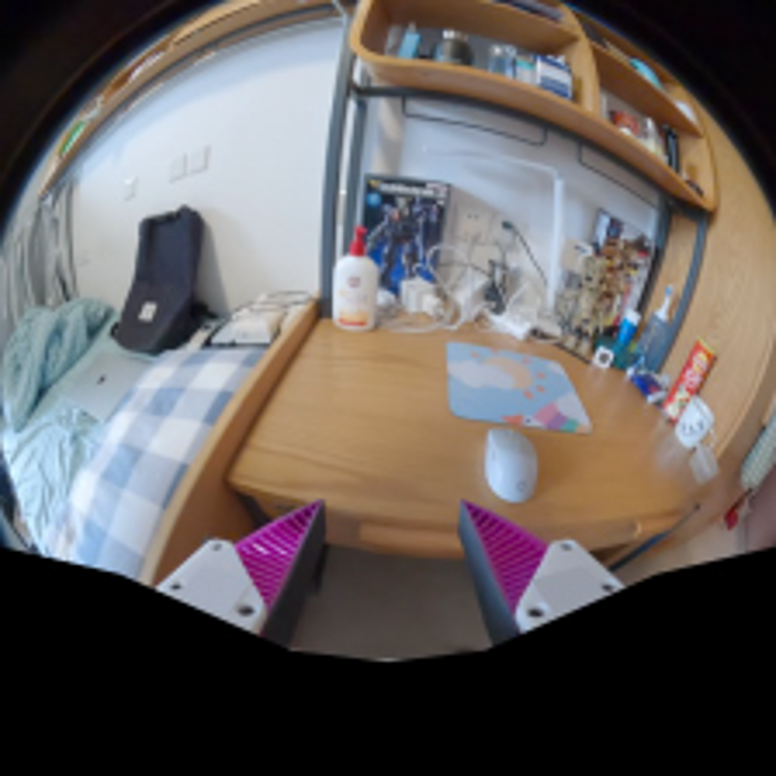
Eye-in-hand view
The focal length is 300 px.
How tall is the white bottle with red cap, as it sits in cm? 15.7 centimetres
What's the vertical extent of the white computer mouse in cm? 5.4 centimetres
